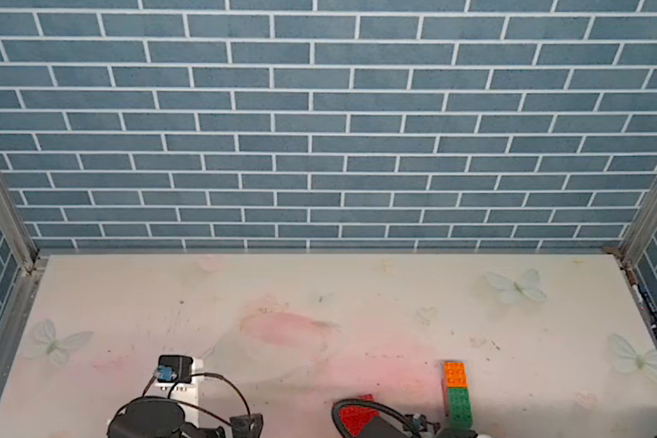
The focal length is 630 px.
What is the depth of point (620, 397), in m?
1.039
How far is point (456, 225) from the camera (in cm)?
122.9
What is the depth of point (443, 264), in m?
1.232
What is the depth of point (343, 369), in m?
1.070
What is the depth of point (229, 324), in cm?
112.1
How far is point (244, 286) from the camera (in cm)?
119.7
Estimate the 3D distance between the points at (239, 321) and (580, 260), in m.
0.672
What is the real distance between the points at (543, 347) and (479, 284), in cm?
17.0
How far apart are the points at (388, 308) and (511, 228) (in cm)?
30.8
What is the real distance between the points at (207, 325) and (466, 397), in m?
0.457
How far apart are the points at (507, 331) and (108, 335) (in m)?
0.702
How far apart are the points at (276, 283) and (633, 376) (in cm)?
64.1
